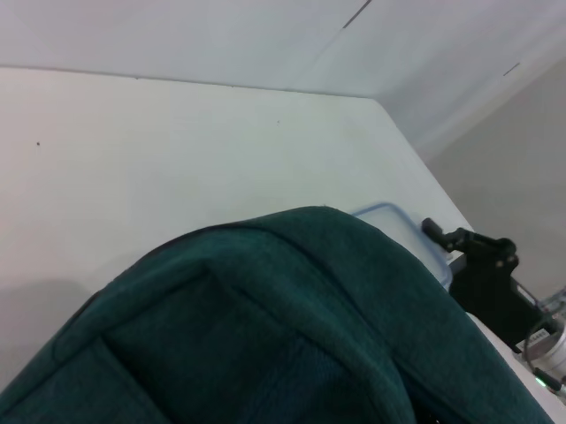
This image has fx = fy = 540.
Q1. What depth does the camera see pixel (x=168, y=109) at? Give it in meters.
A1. ~0.488 meters

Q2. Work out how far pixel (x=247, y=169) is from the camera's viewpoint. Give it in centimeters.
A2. ~51.8 centimeters

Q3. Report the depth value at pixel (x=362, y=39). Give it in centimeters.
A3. ~65.4 centimeters

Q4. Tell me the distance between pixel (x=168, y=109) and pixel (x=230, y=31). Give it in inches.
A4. ~3.5 inches

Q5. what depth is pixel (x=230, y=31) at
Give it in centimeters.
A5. ~49.0 centimeters

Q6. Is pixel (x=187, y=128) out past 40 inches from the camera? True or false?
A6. false

